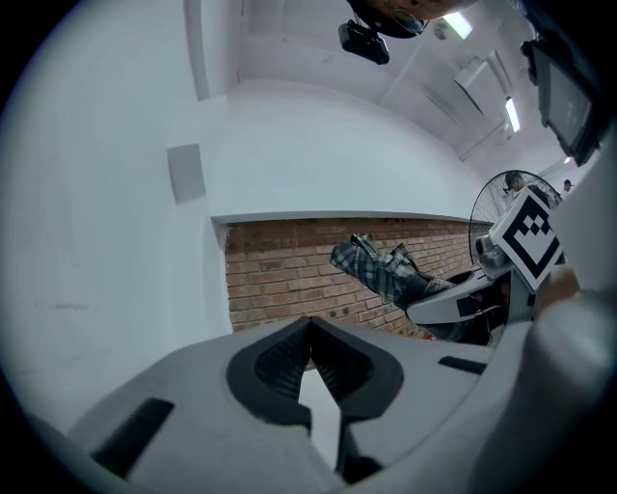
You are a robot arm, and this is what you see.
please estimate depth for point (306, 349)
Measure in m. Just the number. 0.094
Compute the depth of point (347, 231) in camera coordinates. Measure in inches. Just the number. 34.6
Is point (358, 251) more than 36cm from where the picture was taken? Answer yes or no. No.
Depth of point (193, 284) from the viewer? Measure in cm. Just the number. 43.3
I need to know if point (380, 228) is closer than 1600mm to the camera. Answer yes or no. Yes.
